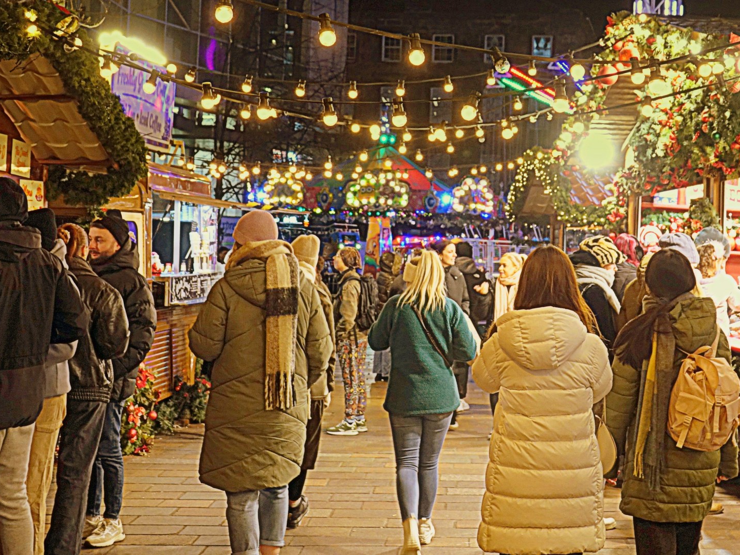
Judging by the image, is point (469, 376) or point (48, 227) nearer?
point (48, 227)

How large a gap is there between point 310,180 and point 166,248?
8.64m

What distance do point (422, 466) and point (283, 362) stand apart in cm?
139

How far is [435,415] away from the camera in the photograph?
15.6 ft

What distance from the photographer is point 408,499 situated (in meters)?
4.78

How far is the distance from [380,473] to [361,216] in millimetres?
15416

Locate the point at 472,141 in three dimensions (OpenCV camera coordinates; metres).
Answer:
(4.46, -5.94, 35.63)

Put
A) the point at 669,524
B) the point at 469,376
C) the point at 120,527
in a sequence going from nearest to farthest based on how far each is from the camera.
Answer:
the point at 669,524 < the point at 120,527 < the point at 469,376

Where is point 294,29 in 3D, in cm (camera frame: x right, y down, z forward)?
(-303, -994, 3293)

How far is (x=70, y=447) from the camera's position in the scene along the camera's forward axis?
4346 mm

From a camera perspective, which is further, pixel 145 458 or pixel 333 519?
pixel 145 458

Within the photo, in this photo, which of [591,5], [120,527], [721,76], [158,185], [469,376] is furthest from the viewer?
[591,5]

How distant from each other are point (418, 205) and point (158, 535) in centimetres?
1739

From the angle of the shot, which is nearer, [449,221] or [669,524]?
[669,524]

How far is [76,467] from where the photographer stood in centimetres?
434

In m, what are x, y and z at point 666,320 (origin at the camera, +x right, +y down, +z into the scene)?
(1.32, 0.19, 3.61)

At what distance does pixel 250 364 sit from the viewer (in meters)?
3.93

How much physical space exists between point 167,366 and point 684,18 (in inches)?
681

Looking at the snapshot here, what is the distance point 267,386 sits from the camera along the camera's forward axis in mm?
3893

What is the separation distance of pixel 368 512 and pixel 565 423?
9.06ft

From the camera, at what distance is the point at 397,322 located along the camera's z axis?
16.3 ft

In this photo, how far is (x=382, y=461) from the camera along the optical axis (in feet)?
24.1

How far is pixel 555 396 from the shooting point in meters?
3.38
